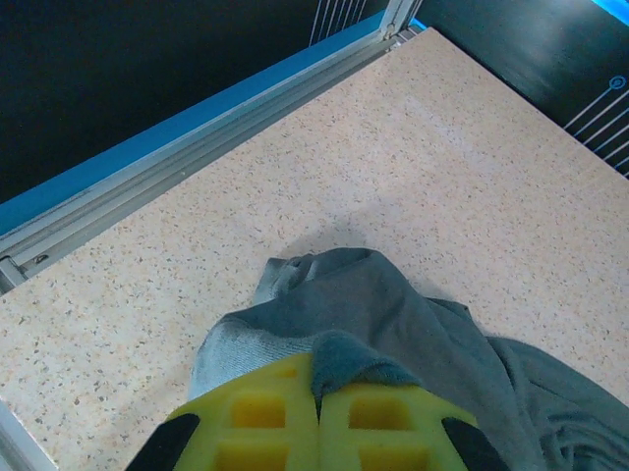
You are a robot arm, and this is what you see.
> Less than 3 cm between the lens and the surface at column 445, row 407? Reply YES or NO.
NO
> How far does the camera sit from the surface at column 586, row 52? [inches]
It's roughly 20.1 in from the lens.
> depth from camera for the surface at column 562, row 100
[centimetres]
56.0 cm.
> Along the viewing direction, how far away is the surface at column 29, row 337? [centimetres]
The camera is 28.4 cm from the surface at column 29, row 337.
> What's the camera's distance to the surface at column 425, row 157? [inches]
About 18.6 in from the camera.
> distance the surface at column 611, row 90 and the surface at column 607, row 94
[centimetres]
Close to 0.6 cm.
